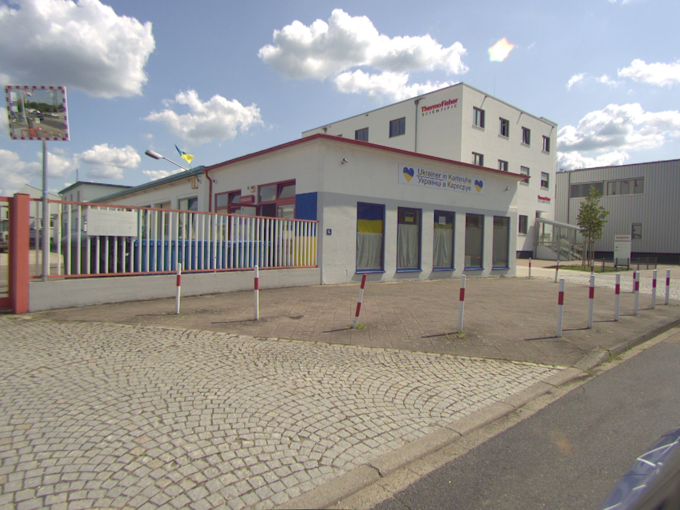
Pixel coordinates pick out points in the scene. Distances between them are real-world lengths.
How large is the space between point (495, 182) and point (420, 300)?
1071cm

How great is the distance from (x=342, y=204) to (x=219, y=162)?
6737 millimetres

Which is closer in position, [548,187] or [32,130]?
[32,130]

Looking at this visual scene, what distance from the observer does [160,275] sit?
9090 millimetres

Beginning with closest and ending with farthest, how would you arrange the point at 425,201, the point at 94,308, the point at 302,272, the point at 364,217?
the point at 94,308 → the point at 302,272 → the point at 364,217 → the point at 425,201

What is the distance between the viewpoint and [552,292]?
13223 mm

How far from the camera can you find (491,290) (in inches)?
511

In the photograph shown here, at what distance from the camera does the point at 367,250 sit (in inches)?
581

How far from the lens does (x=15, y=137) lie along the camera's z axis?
718cm

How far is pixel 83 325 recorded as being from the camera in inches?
256

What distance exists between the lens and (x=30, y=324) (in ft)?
20.9

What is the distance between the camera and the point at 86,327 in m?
6.33

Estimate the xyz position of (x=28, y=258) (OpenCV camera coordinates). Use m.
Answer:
(-5.53, 0.06, 7.14)

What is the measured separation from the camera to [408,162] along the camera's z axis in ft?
51.4

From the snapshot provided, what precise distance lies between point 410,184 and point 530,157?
3052 cm

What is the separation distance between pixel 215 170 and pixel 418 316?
13601 mm

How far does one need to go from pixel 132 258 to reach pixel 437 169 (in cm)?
1176

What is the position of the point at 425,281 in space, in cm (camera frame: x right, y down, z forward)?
(302, 91, 1523)

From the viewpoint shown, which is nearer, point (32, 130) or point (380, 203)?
point (32, 130)

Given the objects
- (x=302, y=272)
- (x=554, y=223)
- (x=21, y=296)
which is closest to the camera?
(x=21, y=296)

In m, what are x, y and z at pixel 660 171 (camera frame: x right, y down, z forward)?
(33.63, -8.46, 46.75)

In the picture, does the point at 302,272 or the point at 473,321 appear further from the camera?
the point at 302,272

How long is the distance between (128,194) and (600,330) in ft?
94.6
